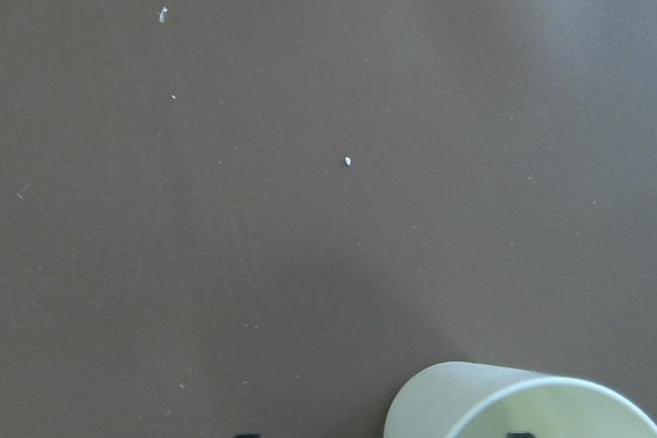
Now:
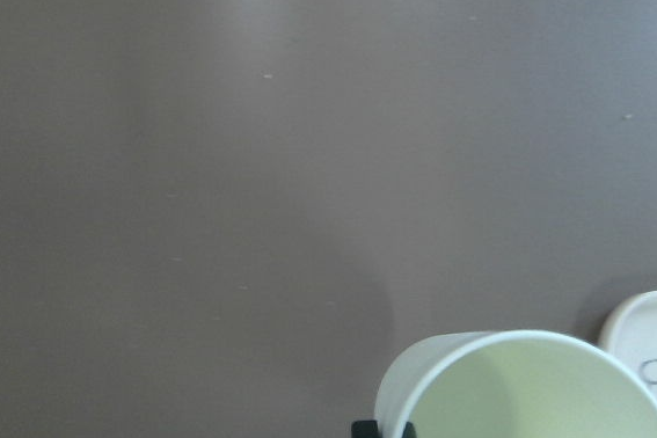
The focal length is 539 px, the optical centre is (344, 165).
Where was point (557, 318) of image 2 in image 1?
out of view
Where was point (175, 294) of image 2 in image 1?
[519, 199]
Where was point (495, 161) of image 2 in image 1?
out of view
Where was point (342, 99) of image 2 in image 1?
out of view
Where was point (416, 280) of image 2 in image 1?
out of view
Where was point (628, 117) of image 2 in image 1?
out of view
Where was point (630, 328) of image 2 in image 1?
out of view
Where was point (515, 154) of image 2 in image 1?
out of view
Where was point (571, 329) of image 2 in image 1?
out of view
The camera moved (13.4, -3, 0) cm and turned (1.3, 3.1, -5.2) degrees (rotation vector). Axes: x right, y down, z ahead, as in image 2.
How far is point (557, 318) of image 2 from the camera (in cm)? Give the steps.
Same point in image 1: out of view, so can't triangulate
Depth ≈ 27.2 cm
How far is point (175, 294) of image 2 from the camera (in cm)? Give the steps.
Same point in image 1: (519, 199)
Lens distortion: small
With the camera's turn undone = (519, 199) rotated by (-1.3, -3.1, 5.2) degrees = (483, 225)
Shift in x = 483 − 175 = 308 px
Pixels from centre = 483 − 344 = 139 px
Depth = (focal length × move right − pixels from centre × move ahead) / shift = (539 × 13.4 − 139 × 0) / 308 = (7222.6 − 0) / 308 = 7222.6 / 308 = 23.5 cm
